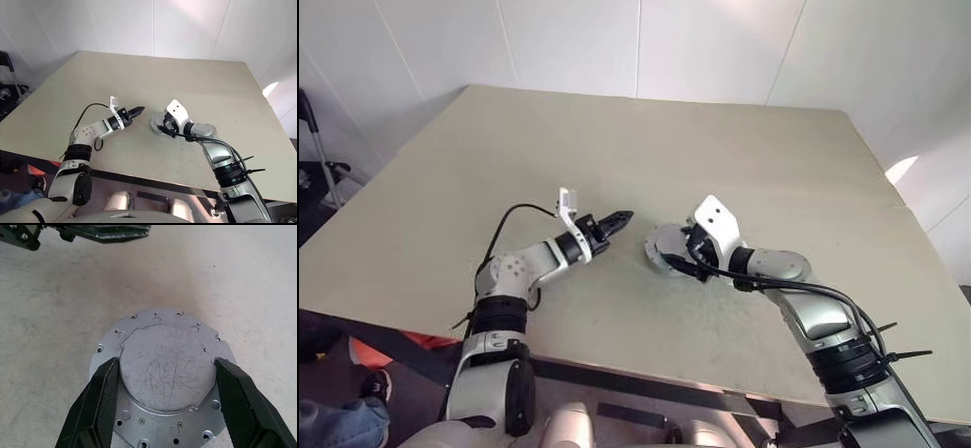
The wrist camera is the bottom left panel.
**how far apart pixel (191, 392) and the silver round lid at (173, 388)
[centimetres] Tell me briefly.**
Somewhere around 0.9 cm.

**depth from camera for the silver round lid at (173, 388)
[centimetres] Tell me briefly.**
I'd estimate 9.3 cm.

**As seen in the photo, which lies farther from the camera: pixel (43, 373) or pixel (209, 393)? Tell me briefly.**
That's pixel (43, 373).

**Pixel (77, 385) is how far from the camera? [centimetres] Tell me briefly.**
Somewhere near 12.3 cm.

